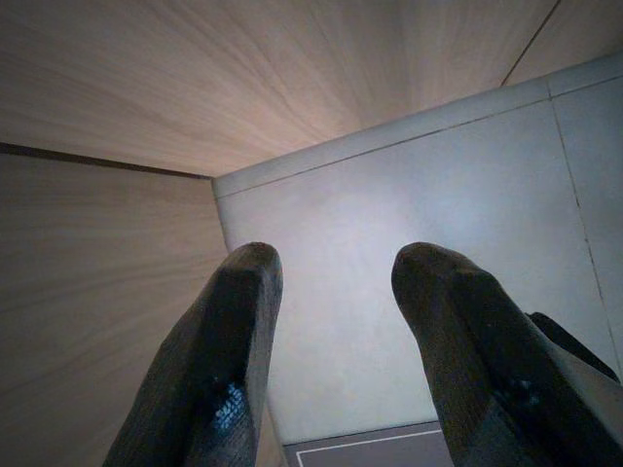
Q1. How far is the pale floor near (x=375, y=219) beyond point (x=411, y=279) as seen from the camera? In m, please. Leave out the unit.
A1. 0.583

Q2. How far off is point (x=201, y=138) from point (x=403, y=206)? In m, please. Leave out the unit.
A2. 0.350

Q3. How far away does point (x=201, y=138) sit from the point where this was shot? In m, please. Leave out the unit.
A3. 0.467

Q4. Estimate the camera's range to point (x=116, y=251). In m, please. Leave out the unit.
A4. 0.460

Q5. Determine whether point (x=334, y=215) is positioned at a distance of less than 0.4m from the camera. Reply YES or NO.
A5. NO.

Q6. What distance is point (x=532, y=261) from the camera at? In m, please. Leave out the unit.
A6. 0.626

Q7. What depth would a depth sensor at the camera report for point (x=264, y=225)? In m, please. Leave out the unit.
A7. 0.726

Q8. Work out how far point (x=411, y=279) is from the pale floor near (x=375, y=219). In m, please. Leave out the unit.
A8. 0.590

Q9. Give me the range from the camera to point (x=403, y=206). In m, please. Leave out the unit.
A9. 0.662

